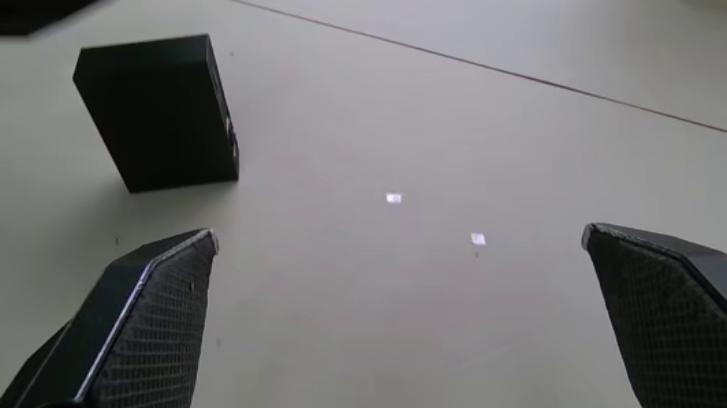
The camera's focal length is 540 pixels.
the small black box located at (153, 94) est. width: 4.6 cm
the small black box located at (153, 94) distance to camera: 18.3 cm
